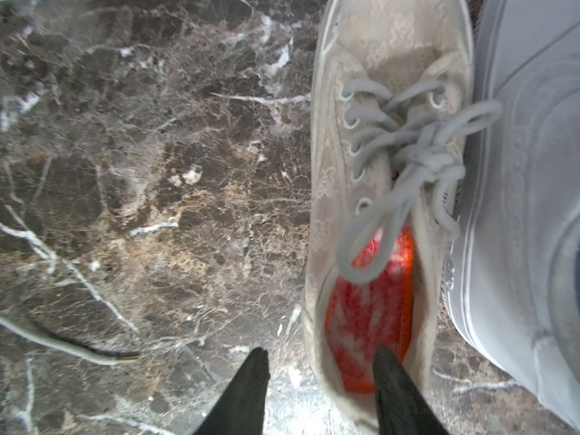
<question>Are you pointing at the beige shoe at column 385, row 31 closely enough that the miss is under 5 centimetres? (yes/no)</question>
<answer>no</answer>
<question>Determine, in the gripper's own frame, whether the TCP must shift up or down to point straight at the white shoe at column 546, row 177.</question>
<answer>up</answer>
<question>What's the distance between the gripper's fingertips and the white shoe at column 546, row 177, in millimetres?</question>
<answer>108</answer>
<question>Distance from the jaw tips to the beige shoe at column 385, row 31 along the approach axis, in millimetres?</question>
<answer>104</answer>
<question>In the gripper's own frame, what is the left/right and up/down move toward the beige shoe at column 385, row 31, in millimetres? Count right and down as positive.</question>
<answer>[36, -109]</answer>
